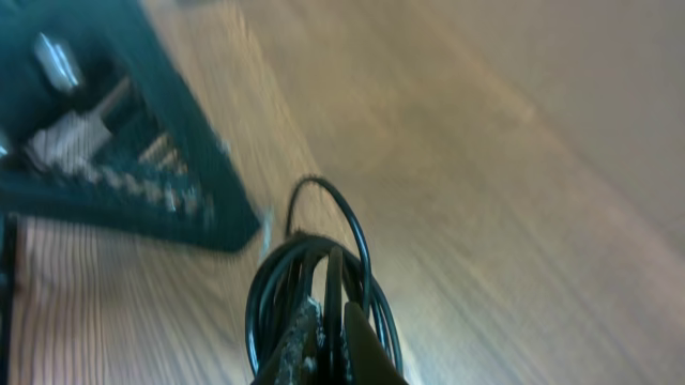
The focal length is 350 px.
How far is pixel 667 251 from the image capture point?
431 mm

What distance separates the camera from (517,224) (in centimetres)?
44.5

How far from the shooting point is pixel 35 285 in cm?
37.8

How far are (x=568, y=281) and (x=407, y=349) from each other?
213mm

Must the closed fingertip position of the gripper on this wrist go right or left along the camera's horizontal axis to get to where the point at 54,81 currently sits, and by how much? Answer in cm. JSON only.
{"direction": "left", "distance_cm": 6.5}

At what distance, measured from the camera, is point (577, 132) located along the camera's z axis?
515 millimetres

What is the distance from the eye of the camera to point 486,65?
0.623m

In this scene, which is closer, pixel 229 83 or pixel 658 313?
pixel 658 313

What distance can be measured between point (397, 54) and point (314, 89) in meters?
0.180

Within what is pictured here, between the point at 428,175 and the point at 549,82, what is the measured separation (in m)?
0.255

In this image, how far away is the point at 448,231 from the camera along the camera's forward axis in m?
0.435

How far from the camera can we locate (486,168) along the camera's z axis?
493 mm

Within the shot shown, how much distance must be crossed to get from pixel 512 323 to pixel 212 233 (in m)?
0.381

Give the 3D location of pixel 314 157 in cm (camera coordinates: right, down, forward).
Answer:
(-3.6, -4.7, 49.0)

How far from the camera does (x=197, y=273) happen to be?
392 mm

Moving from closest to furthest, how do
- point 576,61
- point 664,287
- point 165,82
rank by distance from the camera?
point 165,82, point 664,287, point 576,61

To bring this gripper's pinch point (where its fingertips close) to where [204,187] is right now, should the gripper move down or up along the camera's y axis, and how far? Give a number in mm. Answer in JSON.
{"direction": "up", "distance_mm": 36}

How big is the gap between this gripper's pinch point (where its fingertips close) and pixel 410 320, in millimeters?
307

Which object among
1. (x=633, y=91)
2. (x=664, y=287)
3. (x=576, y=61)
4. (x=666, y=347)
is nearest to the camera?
(x=666, y=347)

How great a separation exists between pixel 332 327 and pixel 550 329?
0.391m

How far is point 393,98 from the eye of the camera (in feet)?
1.852

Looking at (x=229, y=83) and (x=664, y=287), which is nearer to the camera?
(x=664, y=287)

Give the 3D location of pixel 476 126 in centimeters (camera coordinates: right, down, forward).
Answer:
(21.3, -10.0, 53.7)

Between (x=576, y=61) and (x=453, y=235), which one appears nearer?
(x=453, y=235)

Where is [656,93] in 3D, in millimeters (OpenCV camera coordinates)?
(378, -116, 410)

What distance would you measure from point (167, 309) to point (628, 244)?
0.557 m

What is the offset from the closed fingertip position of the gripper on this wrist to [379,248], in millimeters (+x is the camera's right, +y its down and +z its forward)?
(48, 35, 323)
